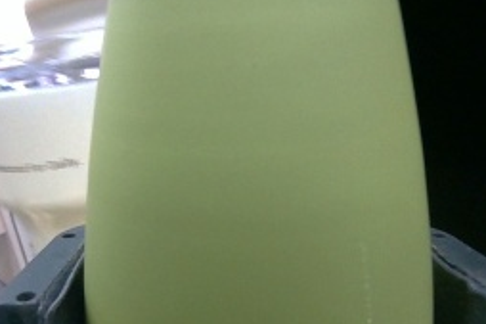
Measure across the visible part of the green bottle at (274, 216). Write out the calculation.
True size ≈ 5.4 cm
Opposite edges: (88, 216), (425, 216)
Size in pixels = 425 - 88 = 337 px
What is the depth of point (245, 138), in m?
0.06
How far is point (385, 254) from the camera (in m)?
0.06
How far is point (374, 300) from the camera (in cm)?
6.1
